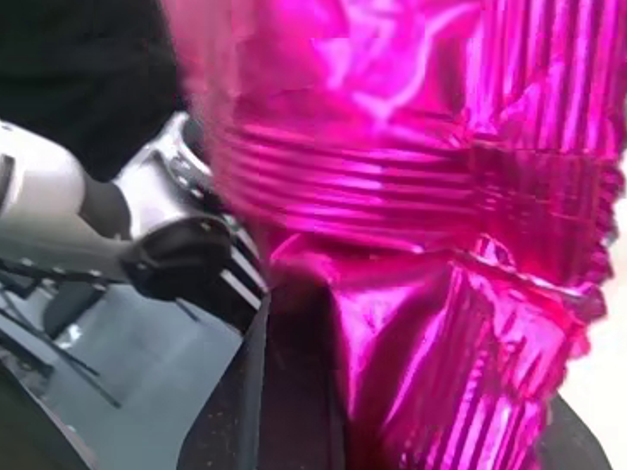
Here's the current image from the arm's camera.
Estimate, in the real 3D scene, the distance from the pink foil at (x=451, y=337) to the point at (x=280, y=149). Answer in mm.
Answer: About 26 millimeters
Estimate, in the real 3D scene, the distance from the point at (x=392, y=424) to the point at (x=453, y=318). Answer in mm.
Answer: About 12 millimeters
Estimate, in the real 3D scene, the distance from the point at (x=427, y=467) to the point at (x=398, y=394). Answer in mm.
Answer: About 7 millimeters
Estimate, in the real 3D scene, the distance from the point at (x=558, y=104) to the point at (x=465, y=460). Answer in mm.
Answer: About 33 millimeters
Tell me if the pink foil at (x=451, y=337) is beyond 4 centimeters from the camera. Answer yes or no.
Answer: Yes
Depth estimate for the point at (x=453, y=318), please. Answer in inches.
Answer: About 2.5 inches
